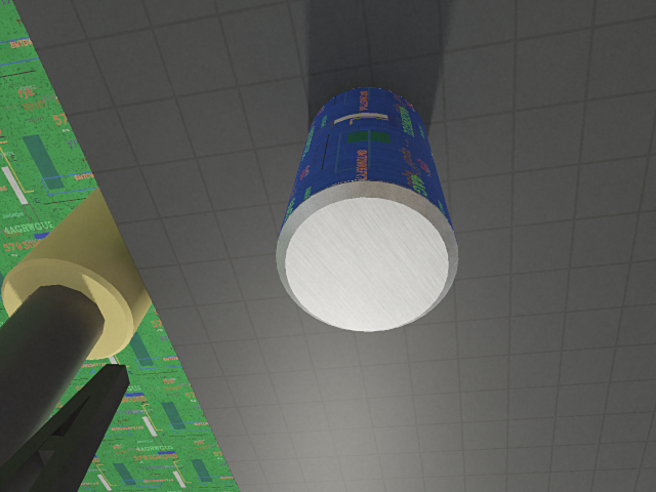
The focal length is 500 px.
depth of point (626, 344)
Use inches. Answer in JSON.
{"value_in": 13.6}
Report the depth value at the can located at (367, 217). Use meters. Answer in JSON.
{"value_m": 0.166}
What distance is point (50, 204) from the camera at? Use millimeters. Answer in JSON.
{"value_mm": 1413}
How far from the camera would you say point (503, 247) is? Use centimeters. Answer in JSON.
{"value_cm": 31.1}
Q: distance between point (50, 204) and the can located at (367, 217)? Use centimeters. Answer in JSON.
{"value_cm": 148.5}
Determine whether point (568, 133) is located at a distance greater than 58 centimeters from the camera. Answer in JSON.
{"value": false}
